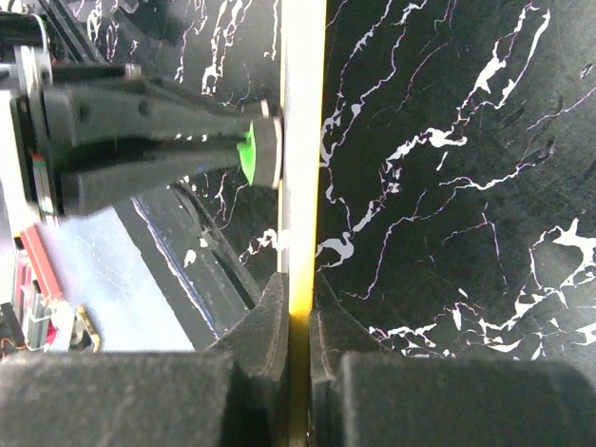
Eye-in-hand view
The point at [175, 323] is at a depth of 0.477 metres.
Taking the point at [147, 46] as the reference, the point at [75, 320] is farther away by 0.329 metres.
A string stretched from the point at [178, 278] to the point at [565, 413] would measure 0.446 metres.
